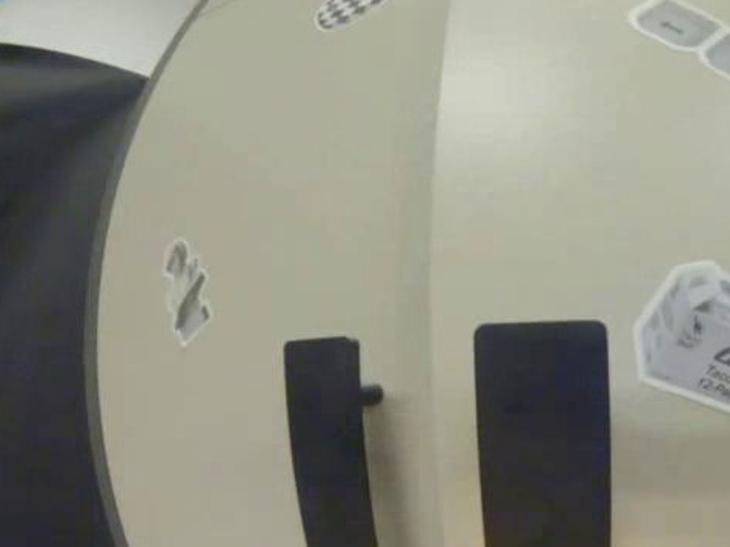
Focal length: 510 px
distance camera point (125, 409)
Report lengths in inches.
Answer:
9.6 inches
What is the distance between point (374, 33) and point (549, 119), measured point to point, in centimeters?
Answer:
11.0 centimeters
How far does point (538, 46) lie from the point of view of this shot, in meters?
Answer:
0.157 meters
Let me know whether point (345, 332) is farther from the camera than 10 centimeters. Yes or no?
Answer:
yes
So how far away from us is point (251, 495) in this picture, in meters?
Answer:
0.195 meters
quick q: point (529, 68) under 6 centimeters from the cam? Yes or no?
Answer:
no
